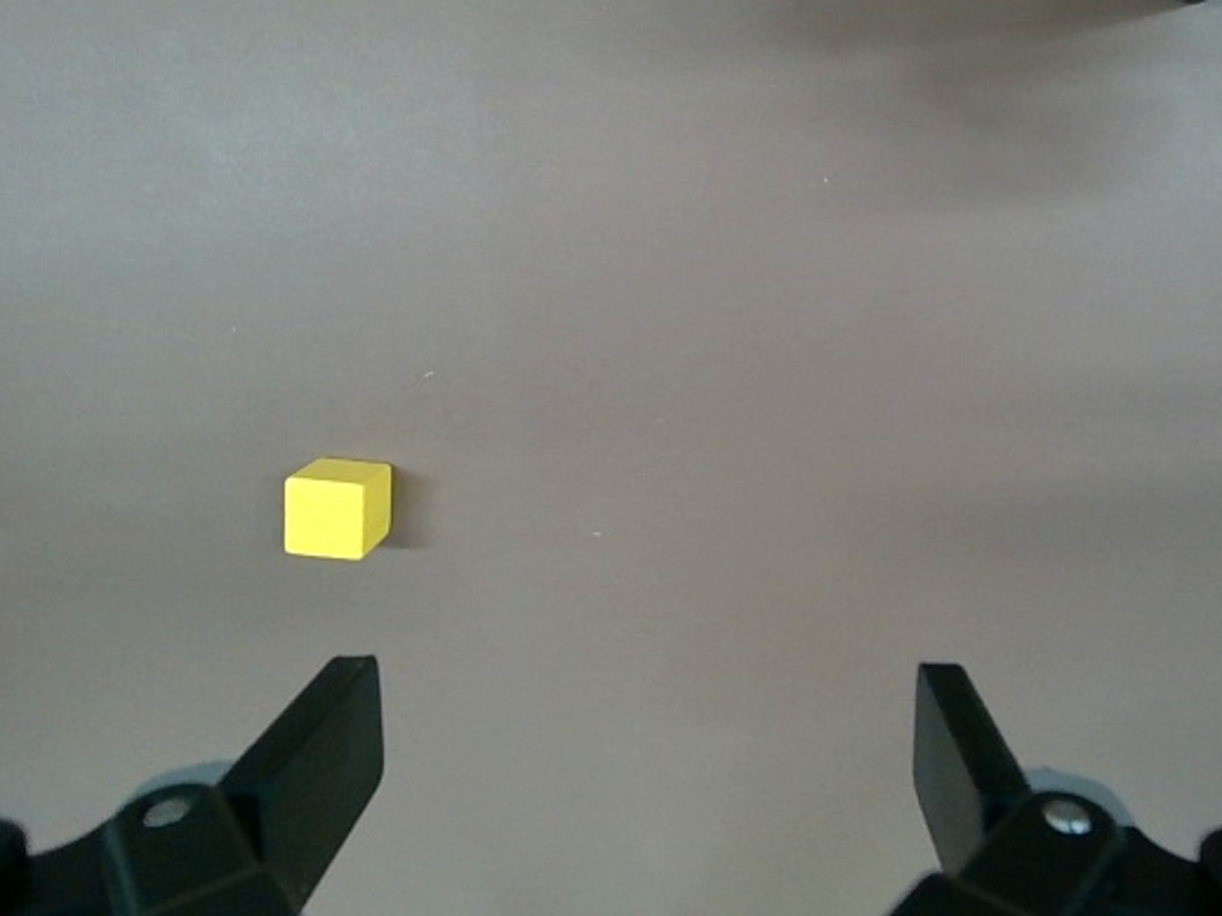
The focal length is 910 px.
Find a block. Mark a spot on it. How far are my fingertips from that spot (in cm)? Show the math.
Where the fingertips would meet: at (657, 686), depth ≈ 16.4 cm
Block: at (337, 505), depth ≈ 55.1 cm
Forward = object depth − fingertip depth = 55.1 − 16.4 = 38.7 cm
Right of the fingertips ≈ -21.9 cm
Down from the fingertips ≈ 3.2 cm
Distance = √(forward² + right² + down²) = √(38.7² + (-21.9)² + 3.2²) = 44.6 cm
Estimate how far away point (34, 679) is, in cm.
63.3
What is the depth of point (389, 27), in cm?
56.3
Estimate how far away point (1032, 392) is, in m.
0.589
